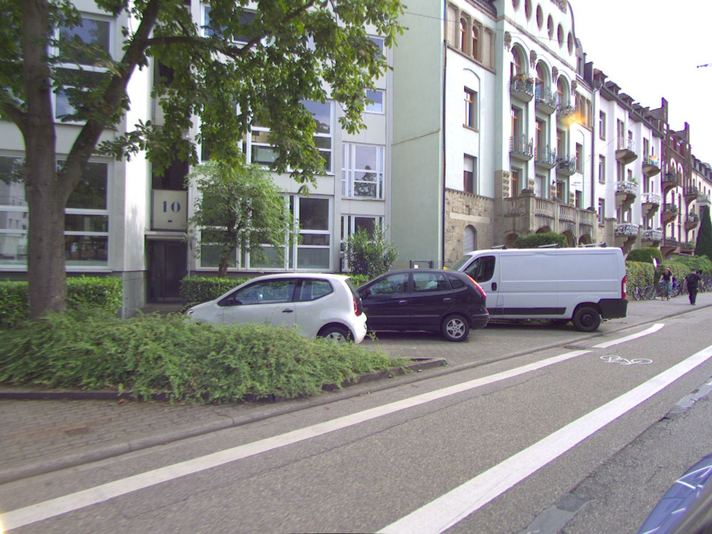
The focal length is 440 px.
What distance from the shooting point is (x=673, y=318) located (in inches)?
613

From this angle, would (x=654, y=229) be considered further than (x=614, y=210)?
Yes

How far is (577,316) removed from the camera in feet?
39.8

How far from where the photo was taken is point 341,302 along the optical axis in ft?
25.4

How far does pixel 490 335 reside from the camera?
10681 millimetres

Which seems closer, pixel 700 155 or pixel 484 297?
pixel 484 297

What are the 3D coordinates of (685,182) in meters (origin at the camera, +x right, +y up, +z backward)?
(40.22, 9.94, -55.96)

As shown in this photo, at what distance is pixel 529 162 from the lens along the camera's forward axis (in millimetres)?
27040

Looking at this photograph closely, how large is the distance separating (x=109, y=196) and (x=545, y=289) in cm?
1199

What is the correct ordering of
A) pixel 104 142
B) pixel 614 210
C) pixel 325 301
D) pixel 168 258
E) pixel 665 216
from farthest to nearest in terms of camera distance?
pixel 665 216 > pixel 614 210 > pixel 168 258 > pixel 325 301 > pixel 104 142

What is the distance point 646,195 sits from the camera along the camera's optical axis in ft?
144

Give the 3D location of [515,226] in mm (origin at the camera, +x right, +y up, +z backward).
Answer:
(9086, 2239, -25616)

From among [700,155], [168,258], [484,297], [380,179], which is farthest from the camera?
[700,155]

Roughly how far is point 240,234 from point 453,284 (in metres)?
8.46

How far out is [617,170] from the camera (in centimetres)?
3825

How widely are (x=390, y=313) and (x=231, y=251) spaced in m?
6.00

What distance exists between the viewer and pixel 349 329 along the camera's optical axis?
25.1 feet

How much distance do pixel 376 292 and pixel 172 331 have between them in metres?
5.22

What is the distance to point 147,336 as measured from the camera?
19.1 ft

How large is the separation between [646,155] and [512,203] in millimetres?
27914

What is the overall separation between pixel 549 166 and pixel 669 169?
32.6m

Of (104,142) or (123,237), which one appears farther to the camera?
(123,237)

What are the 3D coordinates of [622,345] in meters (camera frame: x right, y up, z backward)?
(5.69, -1.62, -9.76)
